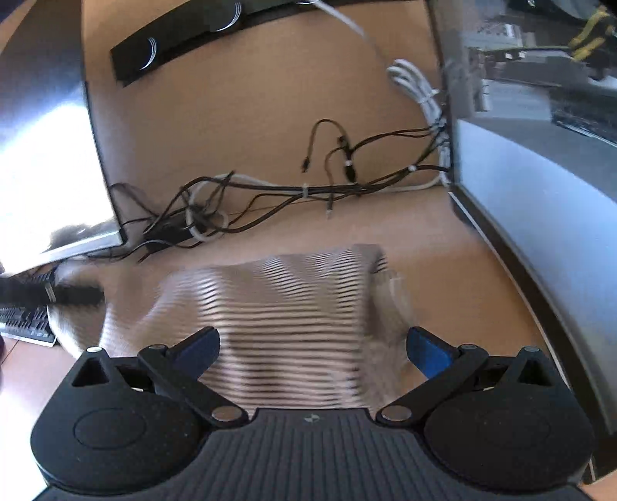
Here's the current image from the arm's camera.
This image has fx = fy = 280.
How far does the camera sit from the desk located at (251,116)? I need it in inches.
It's about 15.3 inches away.
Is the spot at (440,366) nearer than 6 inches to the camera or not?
Yes
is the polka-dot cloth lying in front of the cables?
Yes, but it's striped, not polka-dot.
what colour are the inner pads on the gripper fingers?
The inner pads are blue.
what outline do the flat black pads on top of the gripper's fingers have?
They have a rounded, roughly circular outline.
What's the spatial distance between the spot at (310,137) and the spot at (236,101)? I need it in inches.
I get 4.9 inches.
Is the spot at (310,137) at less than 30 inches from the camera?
Yes
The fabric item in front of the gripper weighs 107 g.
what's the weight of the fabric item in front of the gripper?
It weighs 107 g.
